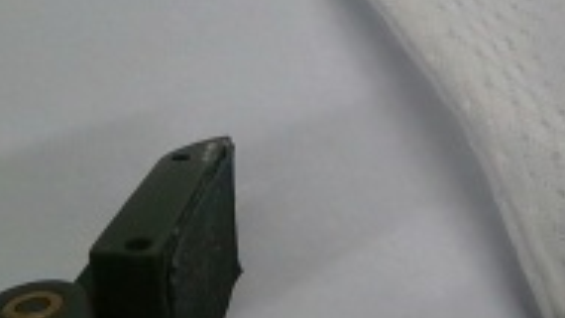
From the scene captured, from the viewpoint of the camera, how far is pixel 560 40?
18.0 centimetres

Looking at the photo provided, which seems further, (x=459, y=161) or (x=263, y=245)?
(x=459, y=161)

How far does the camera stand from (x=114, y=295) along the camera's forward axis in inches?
2.81

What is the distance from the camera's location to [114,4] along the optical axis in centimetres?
14.1

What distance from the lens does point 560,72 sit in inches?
6.88

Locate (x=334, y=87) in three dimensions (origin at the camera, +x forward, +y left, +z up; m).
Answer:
(0.150, -0.012, 0.016)

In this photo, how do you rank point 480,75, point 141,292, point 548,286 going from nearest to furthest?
point 141,292 → point 548,286 → point 480,75

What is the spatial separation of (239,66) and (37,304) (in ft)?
0.272

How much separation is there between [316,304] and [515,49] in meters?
0.093

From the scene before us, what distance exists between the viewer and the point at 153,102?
0.135 meters

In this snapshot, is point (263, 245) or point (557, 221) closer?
point (263, 245)

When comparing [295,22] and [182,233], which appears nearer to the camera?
[182,233]

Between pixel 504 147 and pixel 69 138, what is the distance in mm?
101

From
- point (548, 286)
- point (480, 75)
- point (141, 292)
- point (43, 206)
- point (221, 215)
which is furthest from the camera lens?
point (480, 75)

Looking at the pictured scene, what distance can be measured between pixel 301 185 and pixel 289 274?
20mm

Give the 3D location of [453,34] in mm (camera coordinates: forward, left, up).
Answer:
(168, -45, 33)

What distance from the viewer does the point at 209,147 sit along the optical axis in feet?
0.332

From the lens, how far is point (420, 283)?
0.138 meters

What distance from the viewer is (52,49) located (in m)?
0.133

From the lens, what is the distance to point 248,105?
14.1 cm

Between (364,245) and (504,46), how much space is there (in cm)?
7.4

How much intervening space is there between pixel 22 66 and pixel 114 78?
0.056 feet

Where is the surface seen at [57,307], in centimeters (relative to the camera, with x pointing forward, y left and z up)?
(6.9, 2.3, -1.5)
